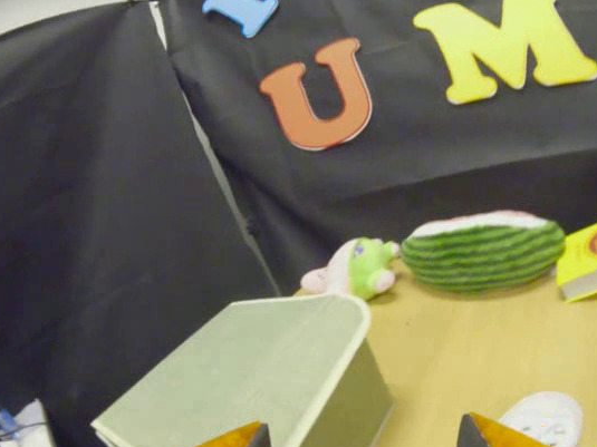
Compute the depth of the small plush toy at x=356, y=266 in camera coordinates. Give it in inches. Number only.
27.2

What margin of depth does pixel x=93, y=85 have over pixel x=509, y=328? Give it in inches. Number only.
18.3

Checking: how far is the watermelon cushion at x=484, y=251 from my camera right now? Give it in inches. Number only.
20.2

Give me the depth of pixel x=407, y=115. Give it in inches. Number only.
30.9

